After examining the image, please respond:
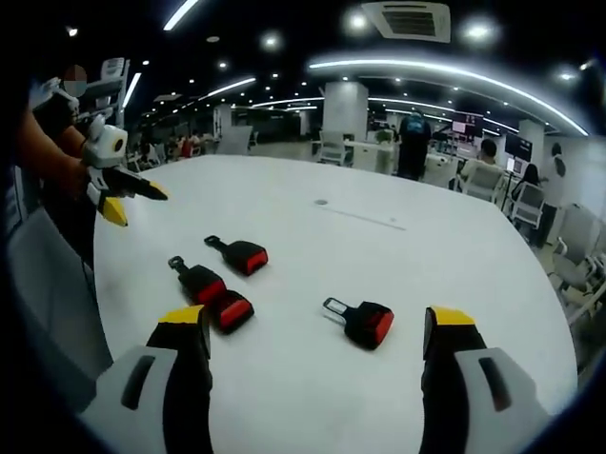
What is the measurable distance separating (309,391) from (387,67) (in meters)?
5.73

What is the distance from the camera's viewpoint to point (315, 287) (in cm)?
28.7

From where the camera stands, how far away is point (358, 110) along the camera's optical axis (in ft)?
15.57

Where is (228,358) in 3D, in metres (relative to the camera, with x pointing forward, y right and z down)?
(0.177, -0.083, 0.145)

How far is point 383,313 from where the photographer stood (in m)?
0.20

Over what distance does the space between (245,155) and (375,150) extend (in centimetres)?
211.6

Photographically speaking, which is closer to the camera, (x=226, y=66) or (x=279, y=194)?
(x=279, y=194)

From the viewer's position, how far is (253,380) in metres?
0.16

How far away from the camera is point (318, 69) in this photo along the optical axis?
4.25m

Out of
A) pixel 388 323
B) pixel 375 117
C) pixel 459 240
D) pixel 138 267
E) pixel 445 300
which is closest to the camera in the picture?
pixel 388 323

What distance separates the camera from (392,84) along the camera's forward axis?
415.9 centimetres

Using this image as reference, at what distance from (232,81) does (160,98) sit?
7.709 ft

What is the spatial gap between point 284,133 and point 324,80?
205.9 centimetres

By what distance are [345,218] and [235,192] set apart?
41.9 centimetres

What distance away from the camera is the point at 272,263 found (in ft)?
1.11

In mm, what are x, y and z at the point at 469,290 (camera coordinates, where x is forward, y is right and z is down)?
(247, 285, 112)

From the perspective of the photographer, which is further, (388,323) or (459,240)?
(459,240)

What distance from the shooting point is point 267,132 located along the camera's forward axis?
219.74 inches

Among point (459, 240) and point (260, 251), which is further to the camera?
point (459, 240)

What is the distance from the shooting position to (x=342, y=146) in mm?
3138

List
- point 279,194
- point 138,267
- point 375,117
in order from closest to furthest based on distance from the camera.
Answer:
point 138,267 < point 279,194 < point 375,117

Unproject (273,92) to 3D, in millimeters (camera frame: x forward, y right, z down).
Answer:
(5347, -956, -4256)

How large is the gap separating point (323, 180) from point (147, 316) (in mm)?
817
